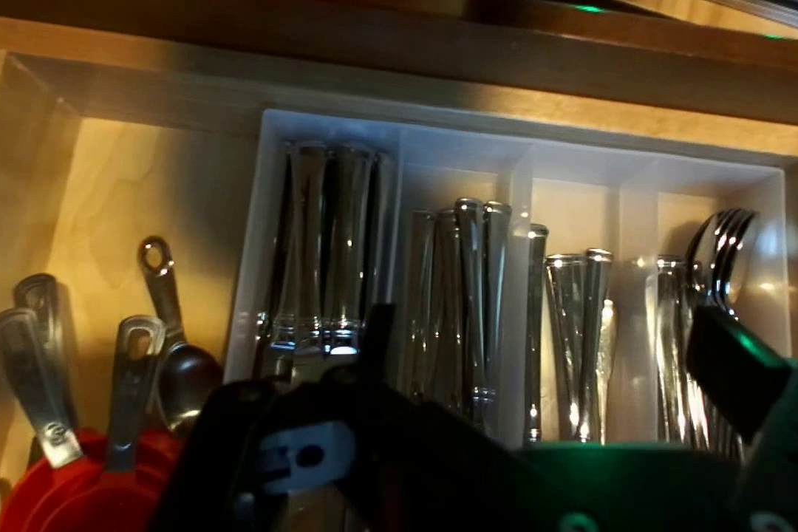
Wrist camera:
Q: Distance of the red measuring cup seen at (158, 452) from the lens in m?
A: 0.249 metres.
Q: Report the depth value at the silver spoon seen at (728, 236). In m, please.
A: 0.300 metres.
